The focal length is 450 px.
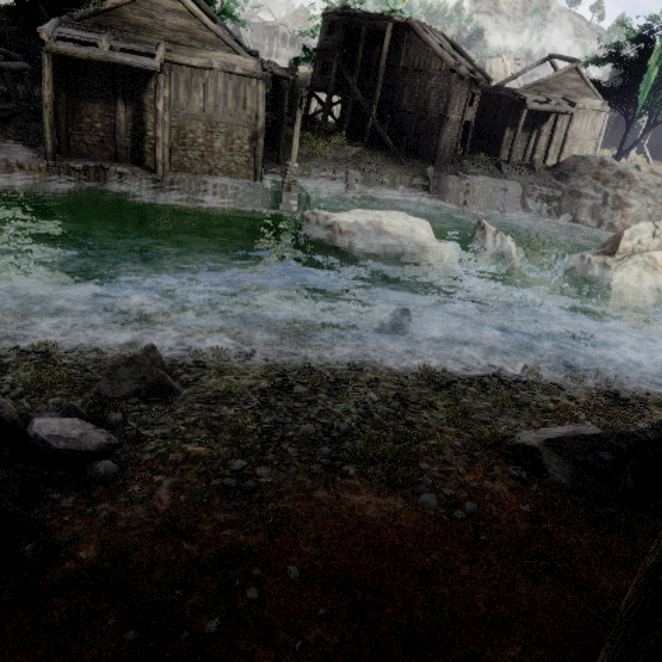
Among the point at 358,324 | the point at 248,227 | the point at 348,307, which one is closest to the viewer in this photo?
the point at 358,324

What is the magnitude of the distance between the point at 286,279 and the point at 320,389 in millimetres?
8276

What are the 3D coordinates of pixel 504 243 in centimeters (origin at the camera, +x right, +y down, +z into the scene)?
(767, -387, 1958)

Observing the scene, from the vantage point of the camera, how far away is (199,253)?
17.0 m

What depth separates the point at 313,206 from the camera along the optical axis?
82.5 feet

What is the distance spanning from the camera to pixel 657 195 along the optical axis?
33.7 metres

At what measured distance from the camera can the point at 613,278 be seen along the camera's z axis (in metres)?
17.4

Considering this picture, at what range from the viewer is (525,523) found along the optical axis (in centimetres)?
467

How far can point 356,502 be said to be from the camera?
480 cm

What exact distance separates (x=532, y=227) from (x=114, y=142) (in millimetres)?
24288

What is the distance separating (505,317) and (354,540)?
12.2 meters

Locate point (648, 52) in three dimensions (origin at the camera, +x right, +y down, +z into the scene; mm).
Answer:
(28897, -25303, 39620)

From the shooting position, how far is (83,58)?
19595 mm

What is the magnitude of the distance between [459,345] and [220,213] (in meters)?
15.2

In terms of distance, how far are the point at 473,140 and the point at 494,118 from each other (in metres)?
3.71

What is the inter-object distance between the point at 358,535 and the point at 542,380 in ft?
21.9

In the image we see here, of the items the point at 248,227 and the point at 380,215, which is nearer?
the point at 380,215

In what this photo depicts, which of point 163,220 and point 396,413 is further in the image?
point 163,220

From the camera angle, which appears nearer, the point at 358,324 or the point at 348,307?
the point at 358,324

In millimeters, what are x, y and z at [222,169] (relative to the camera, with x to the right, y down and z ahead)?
(-6062, -9056, 25092)

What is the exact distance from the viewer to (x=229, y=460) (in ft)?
17.8

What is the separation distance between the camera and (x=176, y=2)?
68.8 ft

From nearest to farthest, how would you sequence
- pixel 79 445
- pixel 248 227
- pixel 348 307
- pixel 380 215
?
pixel 79 445 < pixel 348 307 < pixel 380 215 < pixel 248 227
